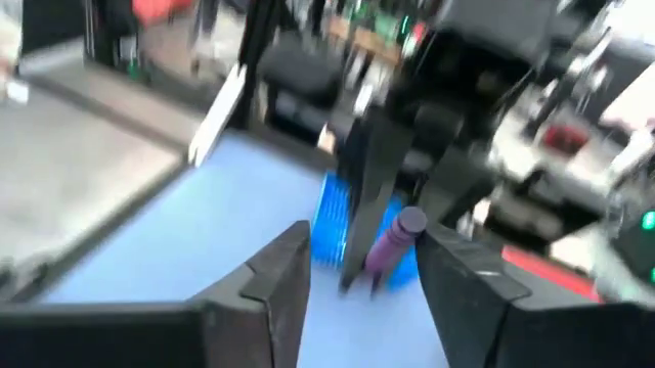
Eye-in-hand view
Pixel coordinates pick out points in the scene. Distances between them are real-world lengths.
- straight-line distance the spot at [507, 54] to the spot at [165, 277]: 341 mm
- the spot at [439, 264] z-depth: 87 mm
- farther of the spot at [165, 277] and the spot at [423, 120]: The spot at [165, 277]
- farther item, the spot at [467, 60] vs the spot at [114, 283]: The spot at [114, 283]
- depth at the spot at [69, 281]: 296 mm
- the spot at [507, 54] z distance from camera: 144 mm
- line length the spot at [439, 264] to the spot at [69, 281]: 339 mm
